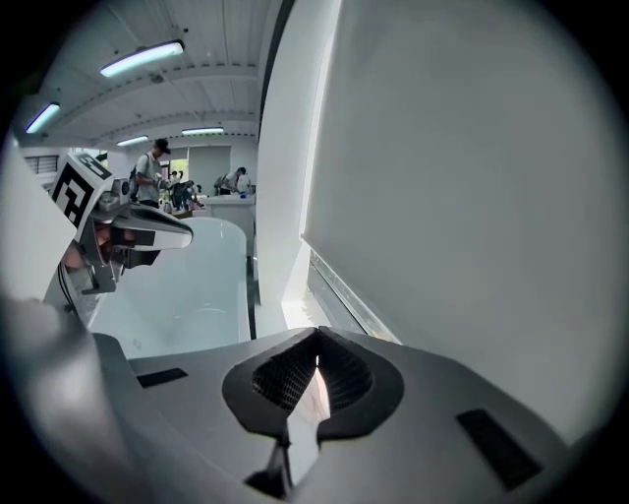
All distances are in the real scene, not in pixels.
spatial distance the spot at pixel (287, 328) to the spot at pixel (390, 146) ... 613 millimeters
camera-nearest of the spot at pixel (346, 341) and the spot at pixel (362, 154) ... the spot at pixel (346, 341)
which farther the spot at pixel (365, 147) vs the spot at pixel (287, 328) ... the spot at pixel (287, 328)
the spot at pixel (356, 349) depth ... 73 millimeters
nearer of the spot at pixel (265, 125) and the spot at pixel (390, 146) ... the spot at pixel (390, 146)
